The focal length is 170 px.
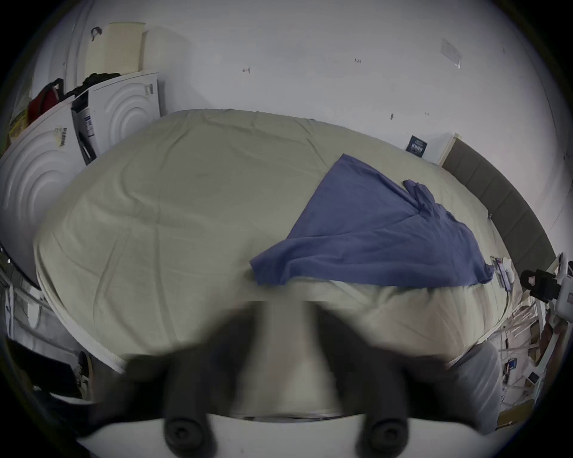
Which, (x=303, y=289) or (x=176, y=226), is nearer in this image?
(x=303, y=289)

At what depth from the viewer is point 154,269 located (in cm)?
16.0

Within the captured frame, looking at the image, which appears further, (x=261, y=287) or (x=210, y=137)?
(x=210, y=137)

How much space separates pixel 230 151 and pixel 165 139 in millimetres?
259

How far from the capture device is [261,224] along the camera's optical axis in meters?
0.218

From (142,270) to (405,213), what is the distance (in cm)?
38.7

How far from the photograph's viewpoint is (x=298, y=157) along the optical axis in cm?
33.1

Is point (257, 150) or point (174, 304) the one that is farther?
point (257, 150)

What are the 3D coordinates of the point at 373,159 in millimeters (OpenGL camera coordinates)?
(222, 181, -374)

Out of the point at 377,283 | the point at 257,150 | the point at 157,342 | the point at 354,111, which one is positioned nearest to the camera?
the point at 157,342

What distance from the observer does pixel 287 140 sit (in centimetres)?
38.0

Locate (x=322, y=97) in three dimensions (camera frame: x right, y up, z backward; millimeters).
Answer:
(214, 785, -797)

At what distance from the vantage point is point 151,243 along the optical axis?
0.592 ft

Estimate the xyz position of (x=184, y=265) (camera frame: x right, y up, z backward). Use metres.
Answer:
(-0.118, -0.041, -0.171)

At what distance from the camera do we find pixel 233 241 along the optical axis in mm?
199

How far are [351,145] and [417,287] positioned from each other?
394 millimetres

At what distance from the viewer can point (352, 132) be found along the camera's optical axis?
49.4 centimetres

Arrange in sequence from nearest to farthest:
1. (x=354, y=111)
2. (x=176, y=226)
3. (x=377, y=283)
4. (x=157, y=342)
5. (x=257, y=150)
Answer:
(x=157, y=342), (x=377, y=283), (x=176, y=226), (x=257, y=150), (x=354, y=111)

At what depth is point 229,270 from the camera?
0.176 m

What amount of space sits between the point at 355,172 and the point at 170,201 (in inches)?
13.09

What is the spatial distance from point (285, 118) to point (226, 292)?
1.850 feet

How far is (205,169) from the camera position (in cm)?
28.3

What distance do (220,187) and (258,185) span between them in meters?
0.062
